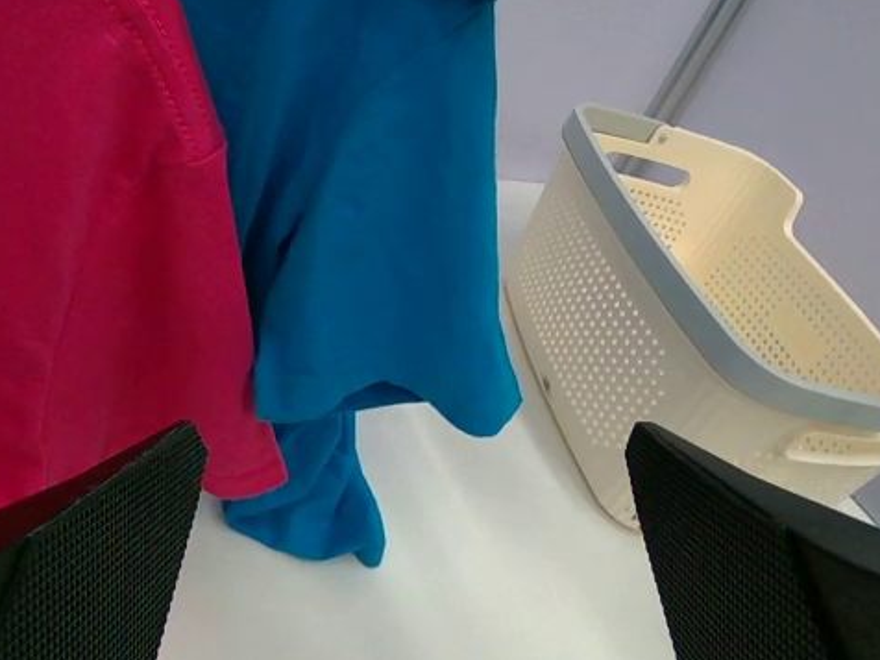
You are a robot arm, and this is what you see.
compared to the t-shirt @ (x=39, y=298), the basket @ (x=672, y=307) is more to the right in this shot.
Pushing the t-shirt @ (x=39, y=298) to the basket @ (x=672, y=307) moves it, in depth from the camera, farther
